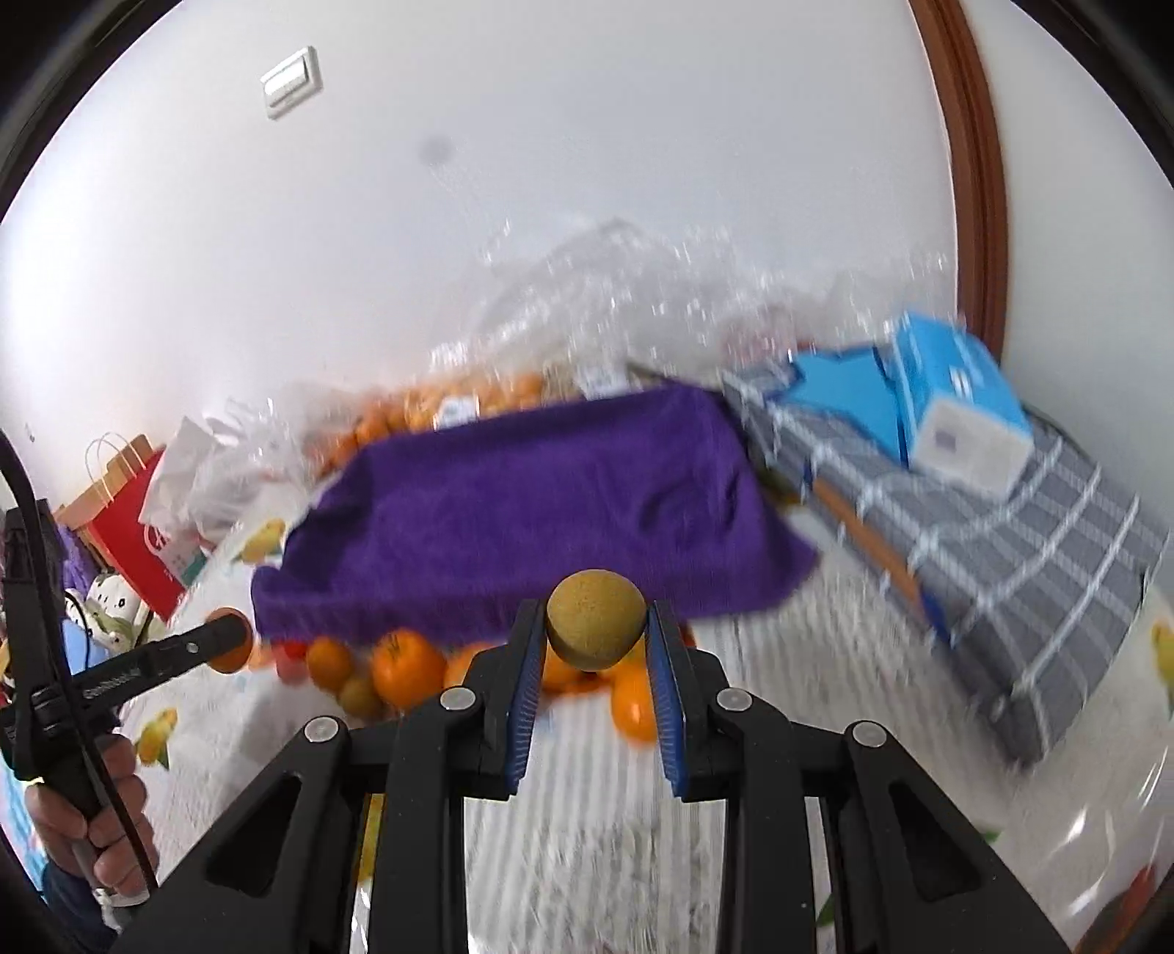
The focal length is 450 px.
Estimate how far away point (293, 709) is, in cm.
22.0
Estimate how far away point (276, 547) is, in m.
0.372
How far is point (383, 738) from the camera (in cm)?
6.8
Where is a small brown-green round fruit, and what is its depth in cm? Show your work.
Position in the image: (596, 607)
Edge pixels: (562, 657), (625, 577)
Size in the image = sqrt((625 - 562)**2 + (657 - 577)**2) = 102 px
Real size ~ 2.7 cm
Depth = focal length * real size / size in the image = 450 * 2.7 / 102 = 11.9 cm
